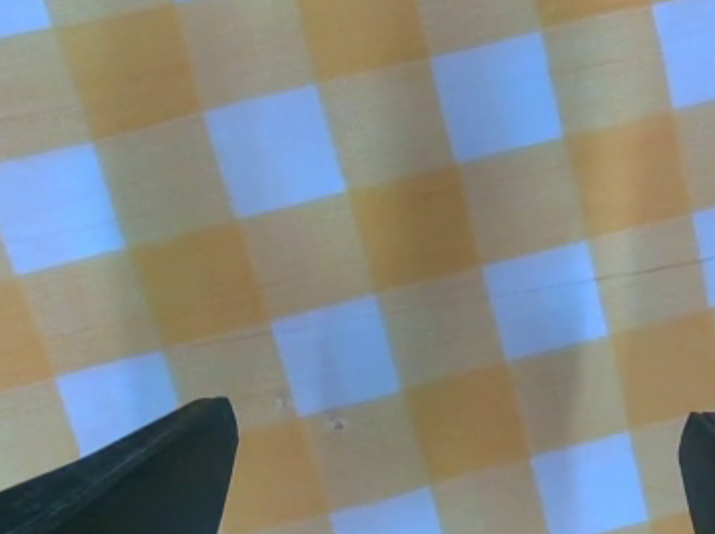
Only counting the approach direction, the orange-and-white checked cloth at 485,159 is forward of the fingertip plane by 6.9 centimetres.
